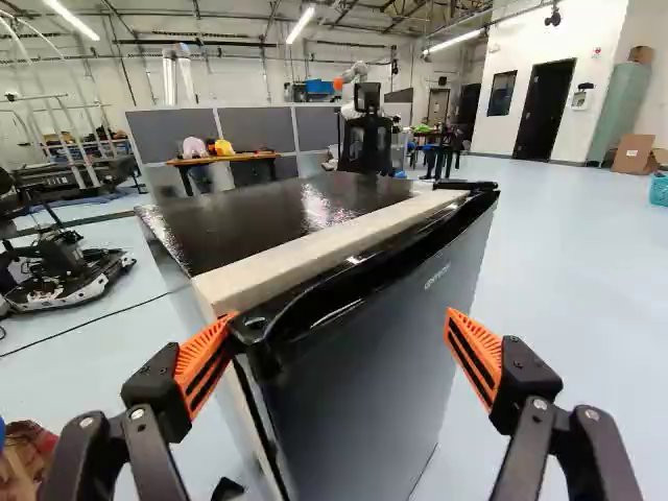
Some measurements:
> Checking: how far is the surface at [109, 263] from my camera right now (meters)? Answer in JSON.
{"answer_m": 1.76}
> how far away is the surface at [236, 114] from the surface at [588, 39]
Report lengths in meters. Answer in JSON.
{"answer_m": 6.91}
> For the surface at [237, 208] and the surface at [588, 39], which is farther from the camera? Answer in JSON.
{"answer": "surface at [588, 39]"}
